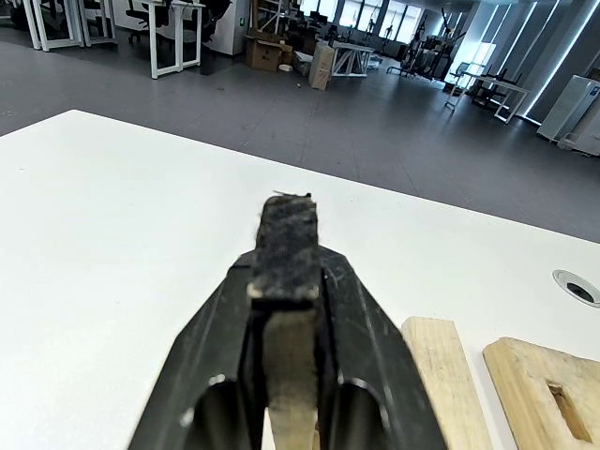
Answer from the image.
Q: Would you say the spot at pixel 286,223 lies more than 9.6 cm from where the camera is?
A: no
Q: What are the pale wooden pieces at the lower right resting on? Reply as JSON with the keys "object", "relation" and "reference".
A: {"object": "pale wooden pieces", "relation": "on", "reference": "white tabletop"}
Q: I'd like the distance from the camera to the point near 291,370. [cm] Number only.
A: 6.4
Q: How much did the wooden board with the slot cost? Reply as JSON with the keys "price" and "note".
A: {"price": null, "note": "The photo can't show what the board cost."}
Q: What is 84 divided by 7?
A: It's 12.
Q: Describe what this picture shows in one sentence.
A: A black gripper reaches over a white tabletop with pale wooden pieces at the right, with a grey-floored workspace of desks and boxes in the background.
